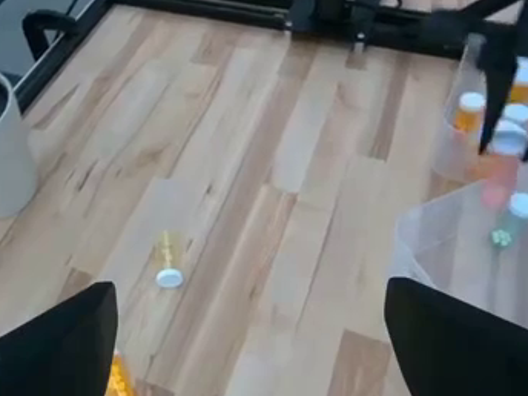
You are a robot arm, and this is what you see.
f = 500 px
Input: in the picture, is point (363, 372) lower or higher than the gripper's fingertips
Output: lower
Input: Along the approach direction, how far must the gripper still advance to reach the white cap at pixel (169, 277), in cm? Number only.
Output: 37.0
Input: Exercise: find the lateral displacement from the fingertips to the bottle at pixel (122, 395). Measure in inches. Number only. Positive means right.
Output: -3.4
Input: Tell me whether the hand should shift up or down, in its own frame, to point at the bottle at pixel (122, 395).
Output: down
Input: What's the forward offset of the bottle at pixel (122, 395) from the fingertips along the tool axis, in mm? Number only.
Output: 278
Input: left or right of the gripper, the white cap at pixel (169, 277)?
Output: left
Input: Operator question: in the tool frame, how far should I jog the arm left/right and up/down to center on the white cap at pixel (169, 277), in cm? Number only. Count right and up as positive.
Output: -4.6, -18.2
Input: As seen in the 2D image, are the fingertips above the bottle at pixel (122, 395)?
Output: yes
